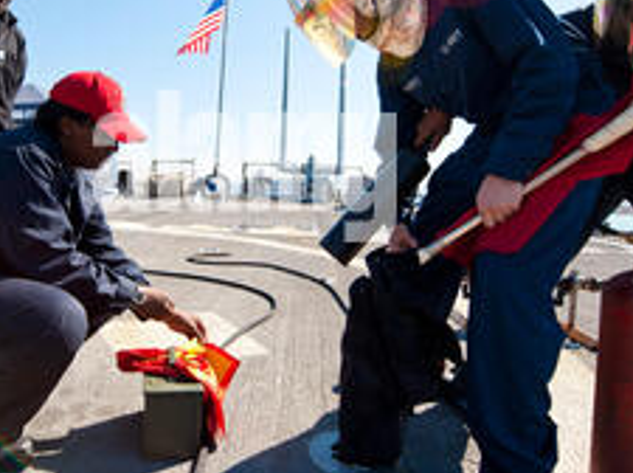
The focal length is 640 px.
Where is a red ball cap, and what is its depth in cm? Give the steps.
Location: (97, 102)
Edge pixels: (63, 77), (144, 139)
Size in pixels = sqrt((144 - 63)^2 + (139 - 77)^2) = 102 px
True size: about 23.6 cm
Distance = focal length * true size / size in pixels = 640 * 23.6 / 102 = 148.1 cm
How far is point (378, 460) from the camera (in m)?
1.323
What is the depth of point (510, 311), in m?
1.177
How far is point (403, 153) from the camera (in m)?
1.650
